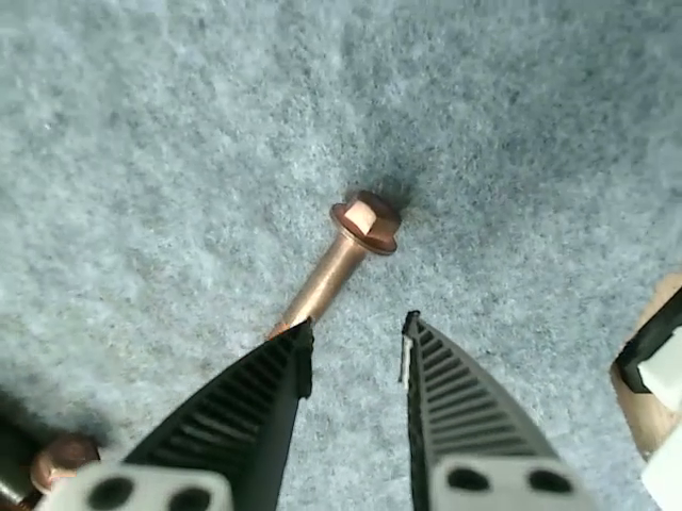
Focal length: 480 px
| depth to the copper bolt near (338, 265) | 0.134 m |
| pixel (259, 439) camera range | 0.088 m |
| 3D dist pixel (506, 267) to the copper bolt near (338, 265) | 0.053 m |
| nearer item, pixel (444, 442) vs pixel (278, 281) | Pixel (444, 442) |
| farthest of pixel (456, 429) and pixel (101, 348) | Pixel (101, 348) |
